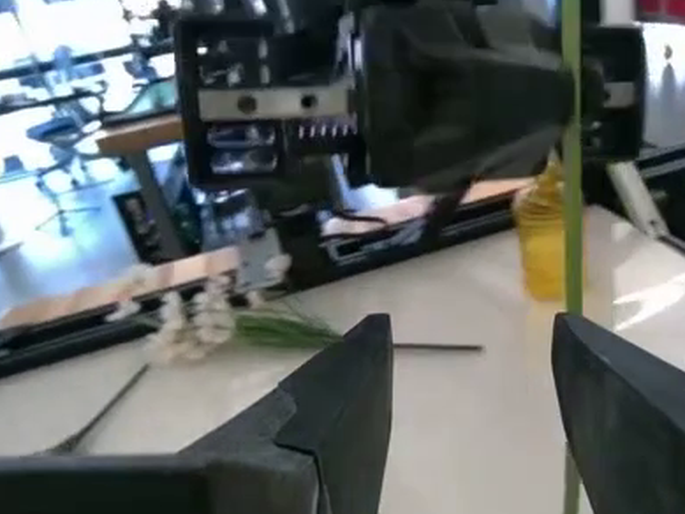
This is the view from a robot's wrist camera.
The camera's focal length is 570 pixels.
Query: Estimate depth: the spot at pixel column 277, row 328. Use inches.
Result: 22.9
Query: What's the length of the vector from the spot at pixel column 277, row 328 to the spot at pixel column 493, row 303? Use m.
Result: 0.217
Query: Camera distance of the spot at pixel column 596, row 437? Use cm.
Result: 8.1
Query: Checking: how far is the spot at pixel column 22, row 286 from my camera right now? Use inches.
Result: 126.4
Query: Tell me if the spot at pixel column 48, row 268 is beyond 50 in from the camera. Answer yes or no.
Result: yes
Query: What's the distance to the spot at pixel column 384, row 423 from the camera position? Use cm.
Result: 9.4
